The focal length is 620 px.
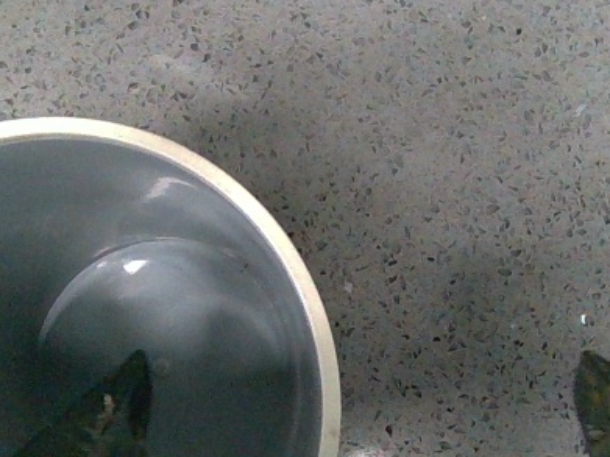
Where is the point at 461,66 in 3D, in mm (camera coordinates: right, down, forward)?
(49, -51, 195)

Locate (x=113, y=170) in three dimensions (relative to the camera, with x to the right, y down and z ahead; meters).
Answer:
(-0.032, -0.010, 0.104)

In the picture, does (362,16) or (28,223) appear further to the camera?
(362,16)

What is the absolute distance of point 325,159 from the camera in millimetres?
187

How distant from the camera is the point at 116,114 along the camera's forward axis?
0.610 ft

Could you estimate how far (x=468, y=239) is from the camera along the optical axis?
185 millimetres

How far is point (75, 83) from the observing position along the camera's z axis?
0.187 m

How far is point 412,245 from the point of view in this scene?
0.184 metres

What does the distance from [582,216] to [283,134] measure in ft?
0.309

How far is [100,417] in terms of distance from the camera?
8.1 centimetres

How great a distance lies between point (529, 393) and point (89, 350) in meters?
0.125

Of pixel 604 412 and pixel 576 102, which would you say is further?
pixel 576 102

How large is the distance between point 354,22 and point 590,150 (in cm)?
8.3

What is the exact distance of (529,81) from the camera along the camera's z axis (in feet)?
0.641

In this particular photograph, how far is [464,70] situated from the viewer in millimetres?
195

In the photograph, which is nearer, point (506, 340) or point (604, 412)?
point (604, 412)

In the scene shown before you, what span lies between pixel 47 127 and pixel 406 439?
13.1 cm

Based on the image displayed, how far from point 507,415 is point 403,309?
42 millimetres

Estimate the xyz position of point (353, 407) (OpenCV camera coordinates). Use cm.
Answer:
(1.4, 5.1, 17.5)

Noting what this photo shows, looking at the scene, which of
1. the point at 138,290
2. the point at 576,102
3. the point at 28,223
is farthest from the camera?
the point at 576,102

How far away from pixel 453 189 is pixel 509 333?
4.5 cm

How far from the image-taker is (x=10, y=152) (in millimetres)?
91

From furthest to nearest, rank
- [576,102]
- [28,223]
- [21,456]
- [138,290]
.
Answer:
[576,102], [138,290], [28,223], [21,456]
